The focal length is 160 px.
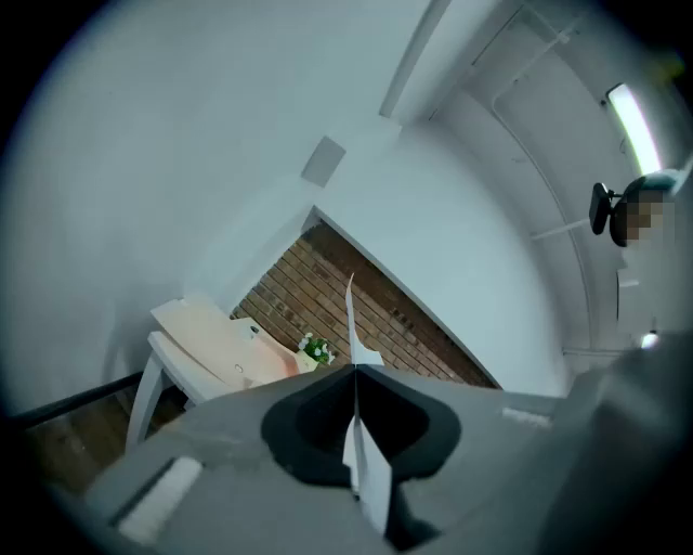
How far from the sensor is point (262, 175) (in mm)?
525

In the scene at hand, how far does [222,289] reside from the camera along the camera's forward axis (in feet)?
2.005

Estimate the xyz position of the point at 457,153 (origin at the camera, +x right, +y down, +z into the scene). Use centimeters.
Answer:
(90.0, -106.8, 101.5)

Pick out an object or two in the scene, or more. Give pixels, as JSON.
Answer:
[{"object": "sheet", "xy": [351, 315]}]

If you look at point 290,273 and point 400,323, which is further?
point 400,323

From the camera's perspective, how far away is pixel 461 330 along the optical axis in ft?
2.818

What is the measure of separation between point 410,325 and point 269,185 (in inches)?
41.60

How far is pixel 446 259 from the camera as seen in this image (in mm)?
877

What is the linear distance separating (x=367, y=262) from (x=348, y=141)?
0.650 m

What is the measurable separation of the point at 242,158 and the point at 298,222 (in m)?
0.416

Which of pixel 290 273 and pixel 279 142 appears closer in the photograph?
pixel 279 142

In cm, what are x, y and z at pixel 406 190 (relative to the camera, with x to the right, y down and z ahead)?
(33.9, -54.2, 87.6)

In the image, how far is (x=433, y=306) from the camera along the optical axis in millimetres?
837

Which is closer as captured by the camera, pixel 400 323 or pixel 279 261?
pixel 279 261

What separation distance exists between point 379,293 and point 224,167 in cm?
90.4

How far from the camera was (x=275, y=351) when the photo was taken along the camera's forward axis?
2.068 ft

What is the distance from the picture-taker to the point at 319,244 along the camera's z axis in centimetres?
91.2

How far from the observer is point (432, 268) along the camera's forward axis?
0.855 m
